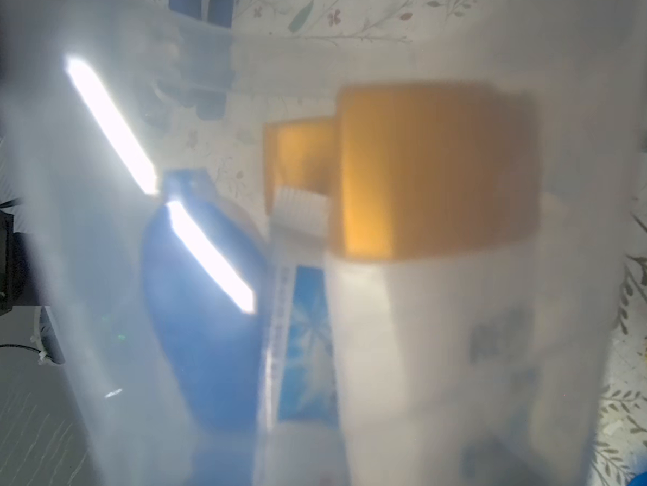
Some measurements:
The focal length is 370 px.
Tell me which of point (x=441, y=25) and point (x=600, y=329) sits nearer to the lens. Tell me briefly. Looks like point (x=600, y=329).
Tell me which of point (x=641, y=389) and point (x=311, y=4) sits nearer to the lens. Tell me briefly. Looks like point (x=641, y=389).
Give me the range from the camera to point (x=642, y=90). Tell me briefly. About 0.186 meters from the camera.
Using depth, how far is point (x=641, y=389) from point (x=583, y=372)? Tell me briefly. ~0.028 meters
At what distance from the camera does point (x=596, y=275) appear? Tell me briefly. Approximately 0.185 meters.
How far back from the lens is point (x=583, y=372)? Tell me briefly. Its depth is about 0.182 meters.
